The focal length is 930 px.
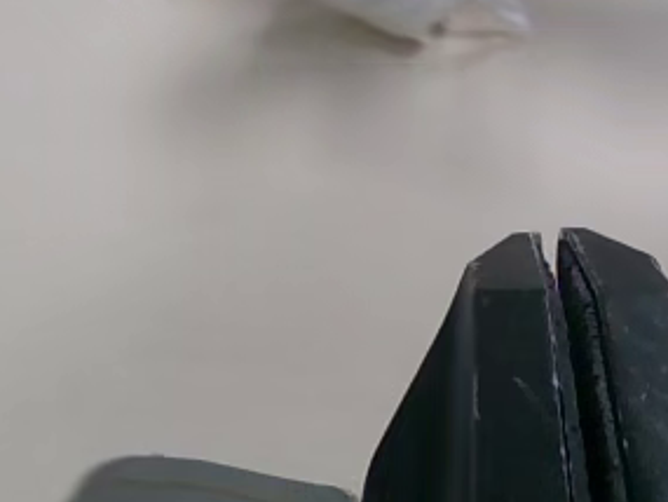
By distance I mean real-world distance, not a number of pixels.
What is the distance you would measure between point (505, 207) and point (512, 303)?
19.6cm

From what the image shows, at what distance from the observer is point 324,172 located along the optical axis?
0.936 ft

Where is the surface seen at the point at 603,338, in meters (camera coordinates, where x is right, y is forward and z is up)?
(0.021, 0.072, -0.007)

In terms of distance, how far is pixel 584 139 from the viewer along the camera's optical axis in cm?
29.3

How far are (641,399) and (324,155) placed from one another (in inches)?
9.10

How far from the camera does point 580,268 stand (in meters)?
0.08

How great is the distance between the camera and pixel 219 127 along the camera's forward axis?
0.30 meters

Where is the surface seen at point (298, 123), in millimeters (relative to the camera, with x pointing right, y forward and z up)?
(-11, 306, 42)

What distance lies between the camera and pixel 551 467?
6.2cm

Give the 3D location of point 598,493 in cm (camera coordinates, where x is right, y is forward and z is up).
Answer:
(1.8, 6.2, -1.7)

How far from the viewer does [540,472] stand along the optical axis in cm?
6.2

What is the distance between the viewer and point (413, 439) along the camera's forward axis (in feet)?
0.22

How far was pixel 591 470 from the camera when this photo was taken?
64 millimetres

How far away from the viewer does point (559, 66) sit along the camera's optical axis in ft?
1.07

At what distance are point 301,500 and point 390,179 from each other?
0.444 feet

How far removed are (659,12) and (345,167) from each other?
0.16 meters
